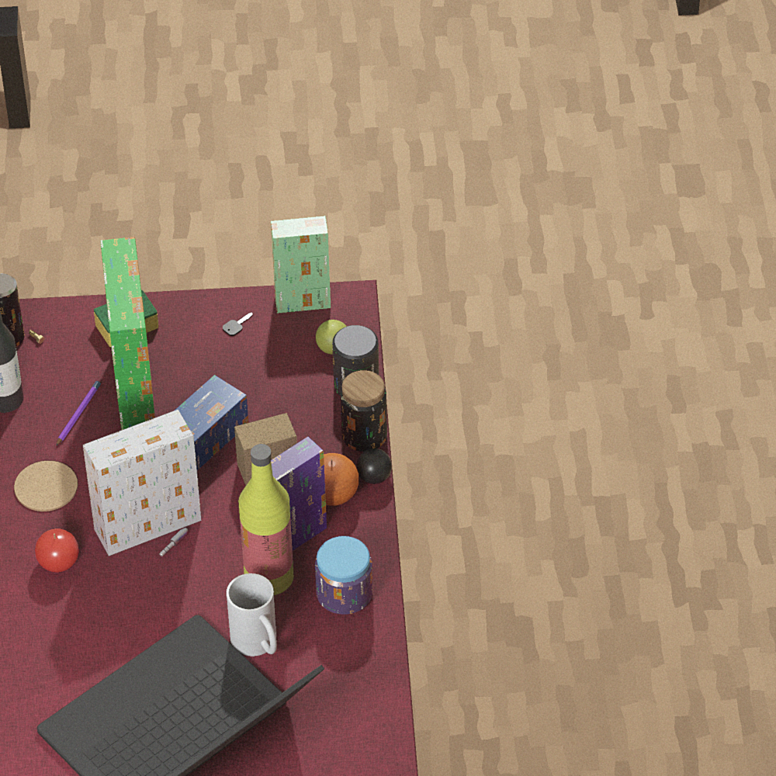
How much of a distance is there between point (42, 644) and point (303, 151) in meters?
2.169

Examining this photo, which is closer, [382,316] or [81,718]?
[81,718]

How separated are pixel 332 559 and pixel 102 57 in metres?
2.449

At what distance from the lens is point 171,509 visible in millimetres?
4603

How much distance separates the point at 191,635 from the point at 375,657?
28.1 cm

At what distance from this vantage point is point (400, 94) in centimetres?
656.0

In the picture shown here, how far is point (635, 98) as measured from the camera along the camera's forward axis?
21.466 ft

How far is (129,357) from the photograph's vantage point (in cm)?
461.1

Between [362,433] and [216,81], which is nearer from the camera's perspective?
[362,433]

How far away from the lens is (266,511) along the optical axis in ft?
14.477

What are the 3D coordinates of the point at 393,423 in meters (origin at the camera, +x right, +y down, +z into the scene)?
(0.012, 0.071, 5.935)

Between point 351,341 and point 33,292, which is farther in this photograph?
point 33,292

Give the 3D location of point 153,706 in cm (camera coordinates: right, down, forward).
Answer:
(-34.9, 47.4, 441.0)

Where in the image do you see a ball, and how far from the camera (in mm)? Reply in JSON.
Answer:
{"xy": [374, 465], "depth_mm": 4661}

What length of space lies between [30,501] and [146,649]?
35.6 centimetres

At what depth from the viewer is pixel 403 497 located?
5.811 m

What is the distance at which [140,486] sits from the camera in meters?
4.529

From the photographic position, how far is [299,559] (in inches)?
181.31

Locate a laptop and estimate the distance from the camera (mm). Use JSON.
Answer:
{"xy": [166, 708], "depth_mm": 4408}
